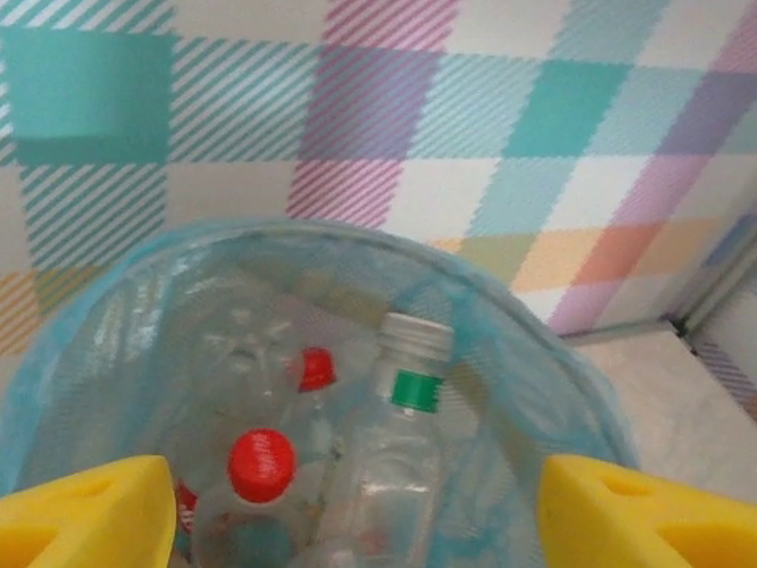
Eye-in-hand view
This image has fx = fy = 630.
### Sweeping your eyes across this photo in one direction, from which side, right or left, should you start so that the green-capped bottle at (400,457) is seen before the red-capped bottle at (262,481)?
1) right
2) left
1

### Reading the scene right to left like a line of text, which comes first, the green-capped bottle at (400,457) or the red-capped bottle at (262,481)?
1) the green-capped bottle
2) the red-capped bottle
1

